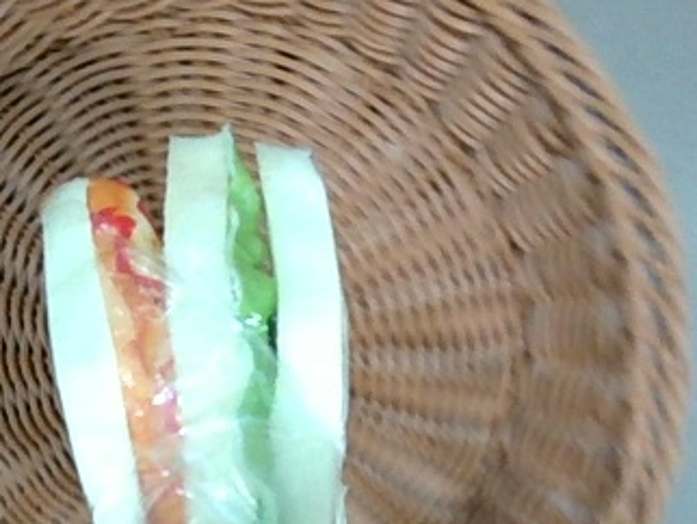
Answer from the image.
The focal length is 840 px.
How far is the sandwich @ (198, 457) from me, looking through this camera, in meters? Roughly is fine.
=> 0.13
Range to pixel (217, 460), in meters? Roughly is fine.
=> 0.13
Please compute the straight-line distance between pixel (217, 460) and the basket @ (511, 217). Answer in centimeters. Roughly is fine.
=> 17
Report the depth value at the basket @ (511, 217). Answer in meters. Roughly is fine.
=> 0.27
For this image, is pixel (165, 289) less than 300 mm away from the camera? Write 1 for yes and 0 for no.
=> 1
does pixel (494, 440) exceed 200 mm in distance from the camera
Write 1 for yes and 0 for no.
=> 1
